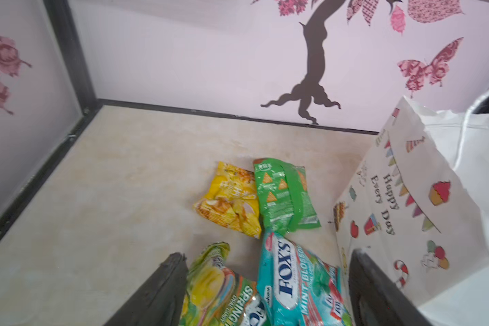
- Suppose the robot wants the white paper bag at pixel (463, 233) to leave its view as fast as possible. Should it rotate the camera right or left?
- Left.
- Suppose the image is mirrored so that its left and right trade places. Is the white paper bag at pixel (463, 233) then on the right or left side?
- Left.
